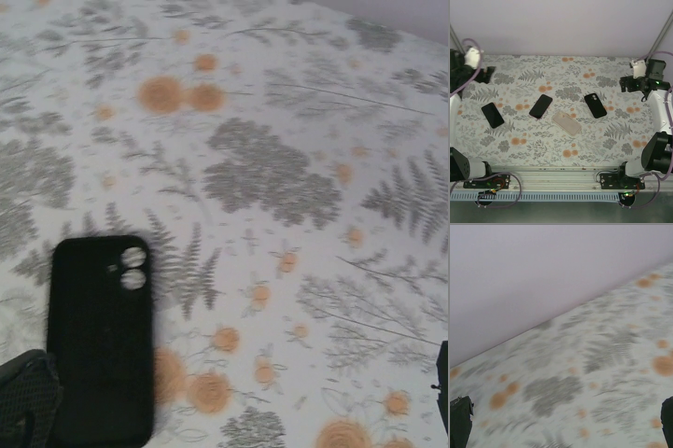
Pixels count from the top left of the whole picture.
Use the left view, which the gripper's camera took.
- Distance, please: fingertips to the black case @ <99, 337>.
- 0.230 m
